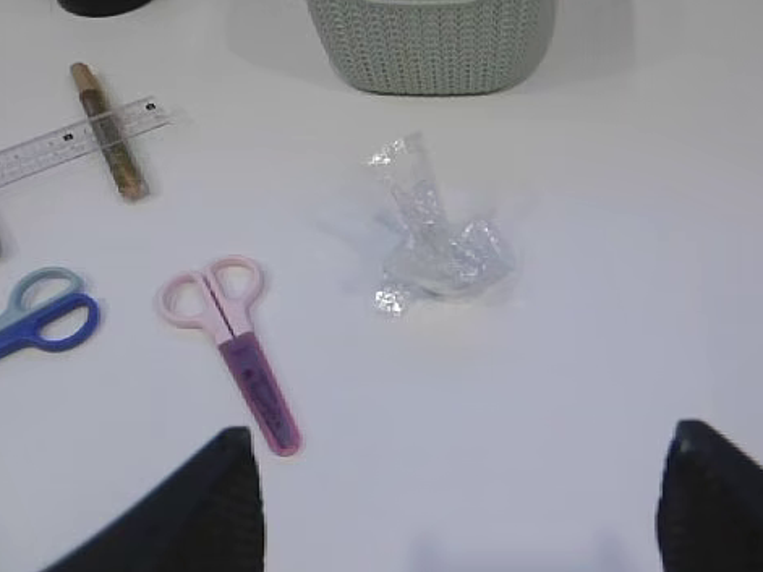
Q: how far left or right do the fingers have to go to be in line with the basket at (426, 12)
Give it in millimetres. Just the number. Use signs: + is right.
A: -10
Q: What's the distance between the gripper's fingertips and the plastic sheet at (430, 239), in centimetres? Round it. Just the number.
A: 32
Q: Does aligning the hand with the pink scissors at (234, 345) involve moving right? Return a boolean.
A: false
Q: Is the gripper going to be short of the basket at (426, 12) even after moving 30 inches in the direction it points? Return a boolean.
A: false
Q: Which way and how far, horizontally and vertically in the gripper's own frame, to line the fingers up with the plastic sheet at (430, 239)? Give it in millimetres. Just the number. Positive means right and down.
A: [-10, 86]
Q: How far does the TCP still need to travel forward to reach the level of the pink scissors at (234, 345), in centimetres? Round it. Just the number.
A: 24
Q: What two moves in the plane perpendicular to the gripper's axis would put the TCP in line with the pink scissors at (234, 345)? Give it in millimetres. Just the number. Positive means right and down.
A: [-105, 118]
